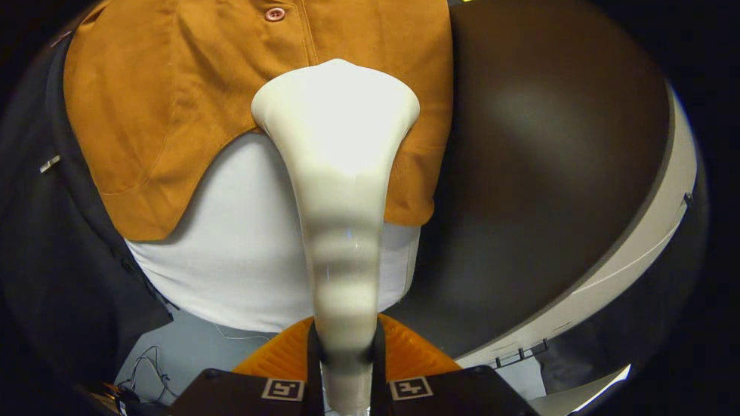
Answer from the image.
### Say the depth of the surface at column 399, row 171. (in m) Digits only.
0.188

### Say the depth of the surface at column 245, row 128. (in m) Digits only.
0.158

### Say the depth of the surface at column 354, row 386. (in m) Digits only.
0.101

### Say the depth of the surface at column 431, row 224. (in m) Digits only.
0.260

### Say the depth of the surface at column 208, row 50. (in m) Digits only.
0.114

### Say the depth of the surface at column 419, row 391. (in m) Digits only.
0.058

